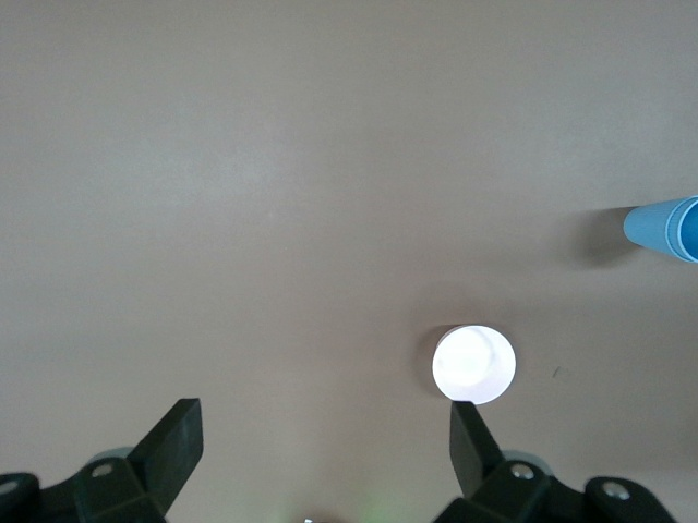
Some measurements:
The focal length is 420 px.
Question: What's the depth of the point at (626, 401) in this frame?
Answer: 64.5 centimeters

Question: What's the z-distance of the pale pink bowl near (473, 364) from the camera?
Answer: 64.0 centimeters

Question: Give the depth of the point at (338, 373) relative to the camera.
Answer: 65.0 centimeters

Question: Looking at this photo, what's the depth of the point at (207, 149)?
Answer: 60.9 centimeters

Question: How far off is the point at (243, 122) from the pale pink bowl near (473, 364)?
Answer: 49.3 centimeters

